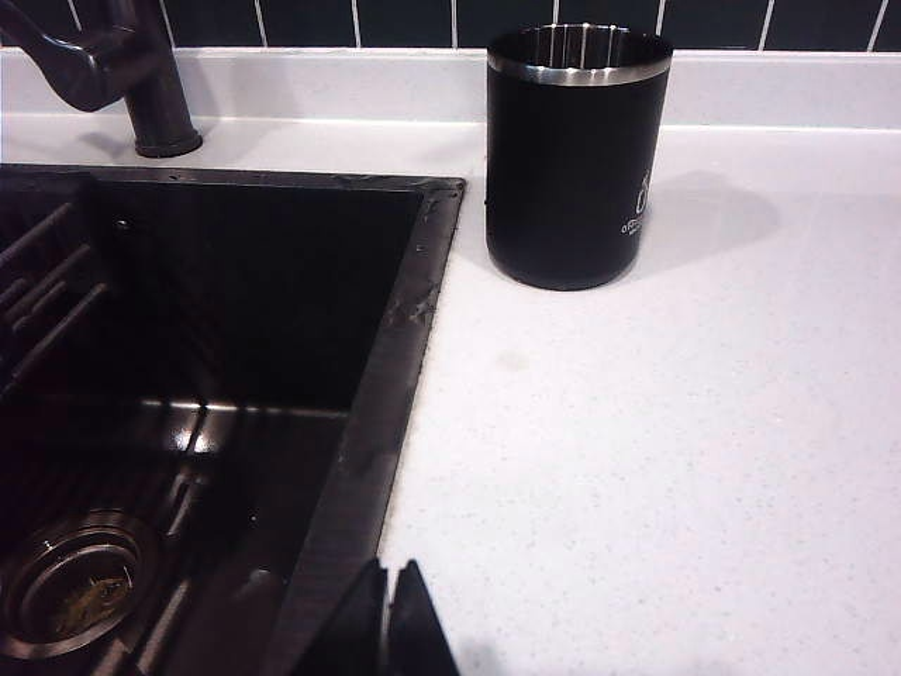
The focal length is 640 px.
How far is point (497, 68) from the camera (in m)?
0.286
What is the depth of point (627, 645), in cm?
18.8
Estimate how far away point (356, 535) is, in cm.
21.4
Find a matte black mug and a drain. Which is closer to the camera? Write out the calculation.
Matte black mug: at (577, 154), depth ≈ 28.6 cm
Drain: at (71, 583), depth ≈ 43.7 cm
Compare the depths: 28.6 < 43.7
Closer to the camera: matte black mug
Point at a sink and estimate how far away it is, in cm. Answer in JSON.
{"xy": [410, 340], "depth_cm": 29.7}
